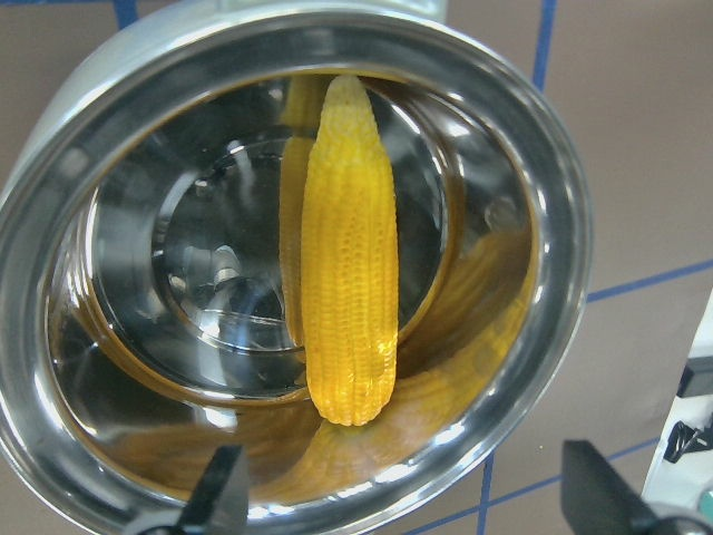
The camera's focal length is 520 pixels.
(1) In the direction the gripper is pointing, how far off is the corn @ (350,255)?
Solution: about 3.0 inches
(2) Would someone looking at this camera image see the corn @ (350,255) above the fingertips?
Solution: yes
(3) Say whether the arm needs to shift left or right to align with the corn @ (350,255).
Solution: left
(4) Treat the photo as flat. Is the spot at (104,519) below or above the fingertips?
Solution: below
